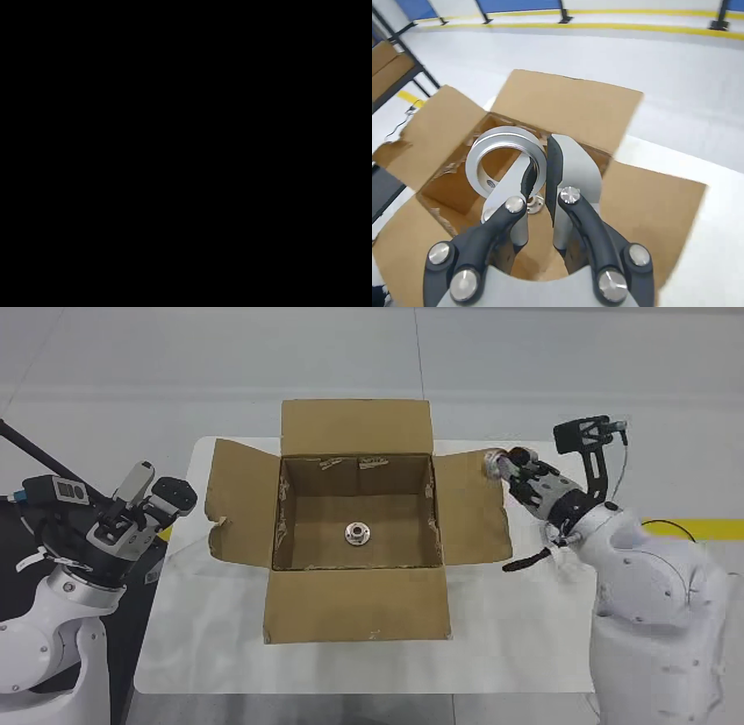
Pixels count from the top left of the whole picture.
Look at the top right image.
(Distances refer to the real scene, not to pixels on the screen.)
Find the distance between the point at (736, 36) and the point at (401, 141). Answer: distance from the point at (736, 36) to the point at (401, 141) is roughly 2.13 meters
The point at (399, 104) closer than the point at (662, 72)? Answer yes or no. Answer: No
Depth ordering question: the point at (381, 235) in front of the point at (736, 36) relative to the camera? Answer yes or no. Answer: Yes
Tell me the distance from the viewpoint to the point at (401, 141). Answer: From the viewpoint of this photo, the point at (401, 141) is 0.39 meters away.
